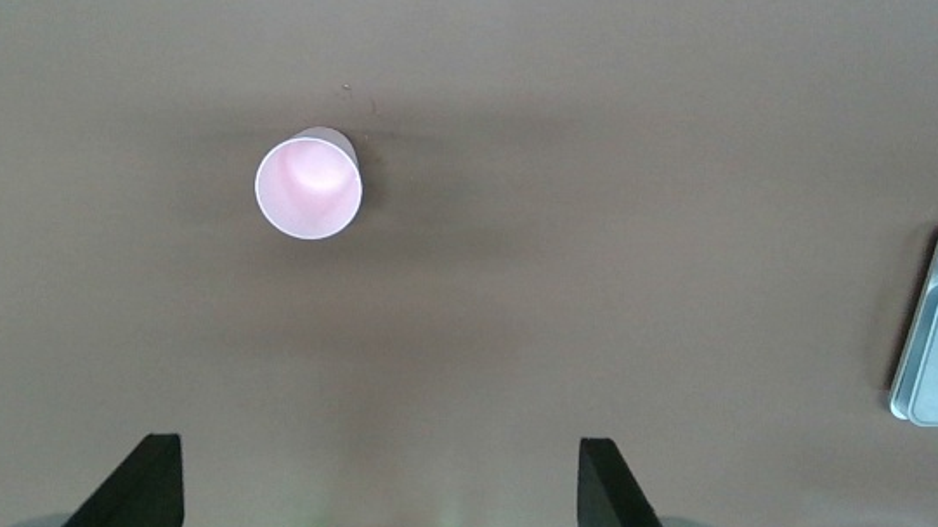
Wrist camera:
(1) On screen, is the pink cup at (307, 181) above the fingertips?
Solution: Yes.
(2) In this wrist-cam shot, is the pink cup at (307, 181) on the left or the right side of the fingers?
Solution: Left.
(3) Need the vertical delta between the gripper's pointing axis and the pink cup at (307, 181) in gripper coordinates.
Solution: Looks like 4.2cm up.
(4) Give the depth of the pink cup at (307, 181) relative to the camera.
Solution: It's 55.4cm away.
